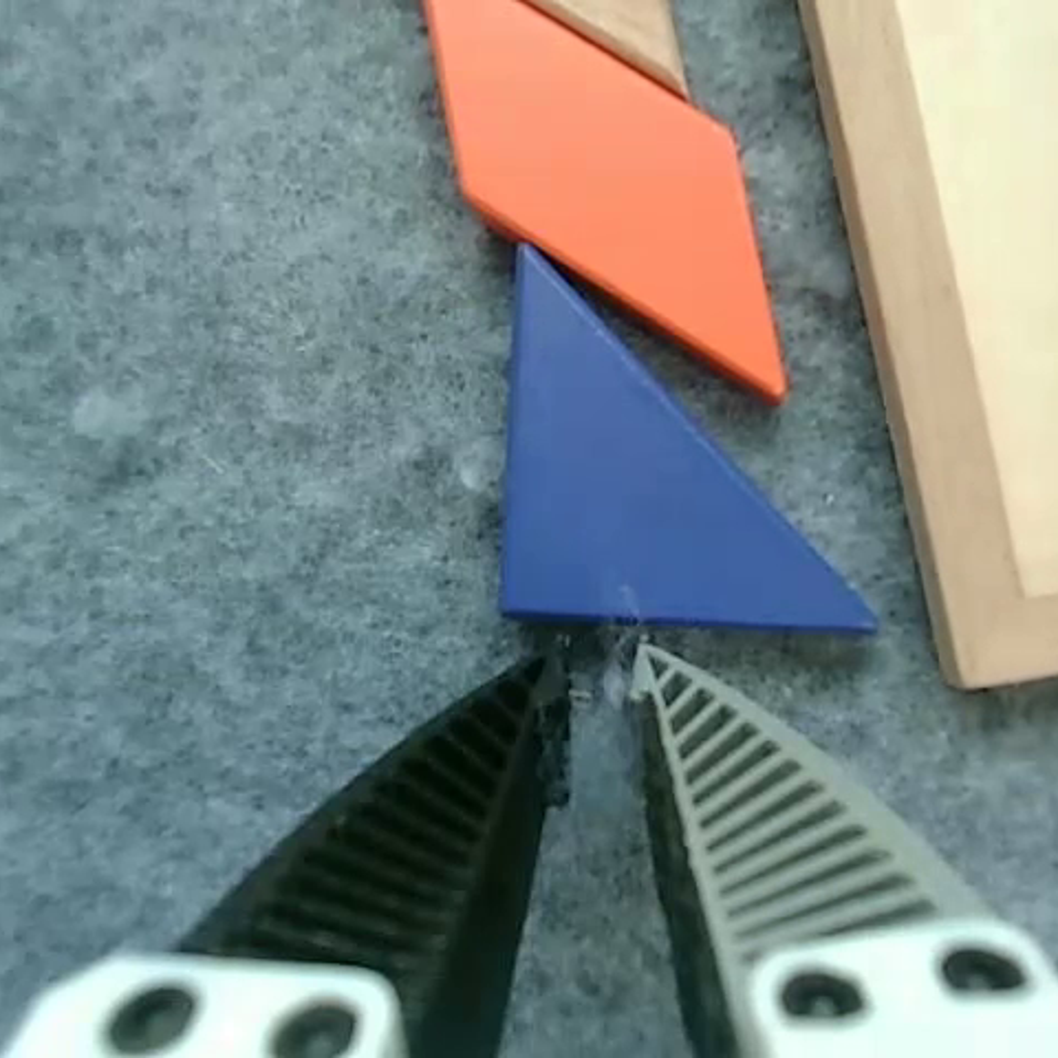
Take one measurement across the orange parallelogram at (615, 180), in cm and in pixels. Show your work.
Actual size ≈ 2.5 cm
Edge pixels: (564, 262), (672, 91)
Size in pixels = √((672 − 564)² + (262 − 91)²) = 202 px
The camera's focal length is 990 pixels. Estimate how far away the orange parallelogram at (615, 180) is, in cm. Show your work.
Distance = focal length × actual size / size in pixels = 990 × 2.5 / 202 = 12.3 cm
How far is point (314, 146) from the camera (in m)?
0.137
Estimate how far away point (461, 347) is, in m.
0.134
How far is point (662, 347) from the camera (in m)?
0.132
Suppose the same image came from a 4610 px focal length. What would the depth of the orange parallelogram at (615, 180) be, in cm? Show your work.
Distance = focal length × actual size / size in pixels = 4610 × 2.5 / 202 = 57.1 cm
